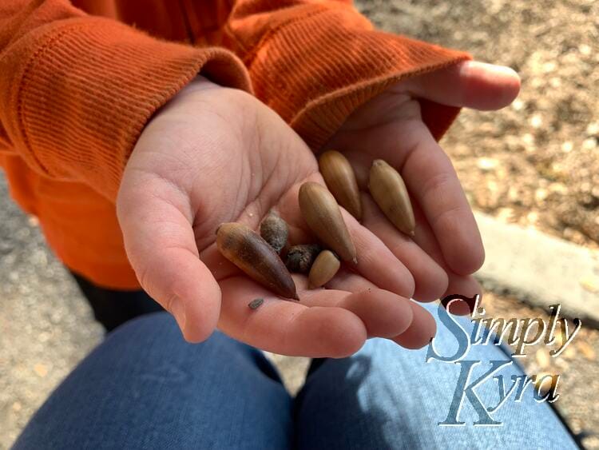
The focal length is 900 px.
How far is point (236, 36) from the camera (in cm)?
37.3
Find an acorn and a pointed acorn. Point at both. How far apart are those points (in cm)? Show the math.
Acorn: at (255, 258), depth: about 29.7 cm
Pointed acorn: at (326, 220), depth: about 31.8 cm
Difference in the image plane: about 2.7 cm
Depth difference = 31.8 - 29.7 = 2.1 cm
Total distance = sqrt(difference in the image plane^2 + depth difference^2) = sqrt(2.7^2 + 2.1^2) = 3.4 cm
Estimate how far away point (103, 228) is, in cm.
38.8
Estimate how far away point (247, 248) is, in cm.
29.6
